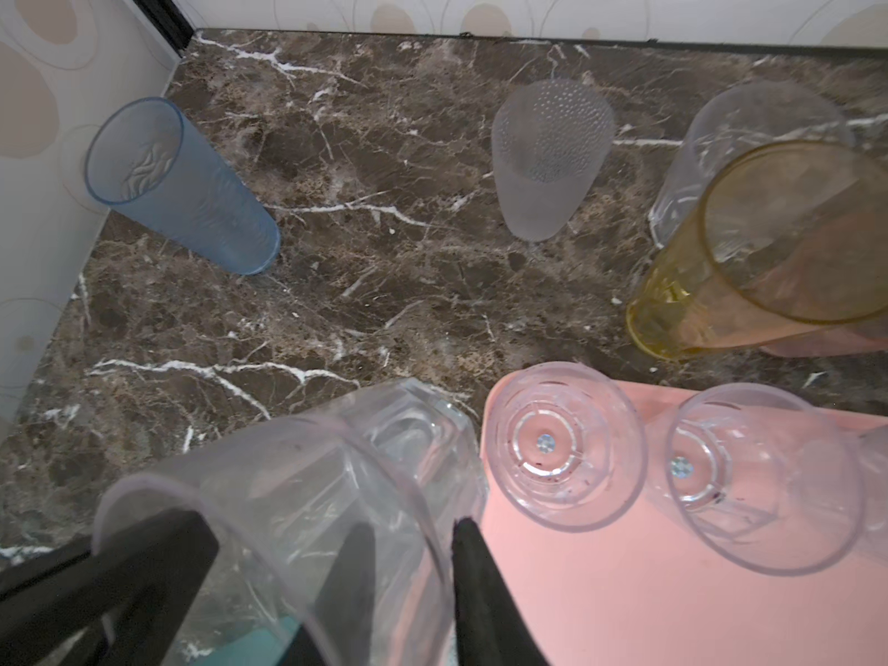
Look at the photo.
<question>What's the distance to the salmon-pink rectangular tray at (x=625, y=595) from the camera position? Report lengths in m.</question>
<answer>0.25 m</answer>
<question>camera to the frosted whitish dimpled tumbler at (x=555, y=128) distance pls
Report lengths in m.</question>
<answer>0.27 m</answer>
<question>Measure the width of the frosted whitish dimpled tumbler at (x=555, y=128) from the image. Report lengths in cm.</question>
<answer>7 cm</answer>
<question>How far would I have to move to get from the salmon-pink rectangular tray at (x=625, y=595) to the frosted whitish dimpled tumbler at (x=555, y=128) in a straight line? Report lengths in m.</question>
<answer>0.31 m</answer>
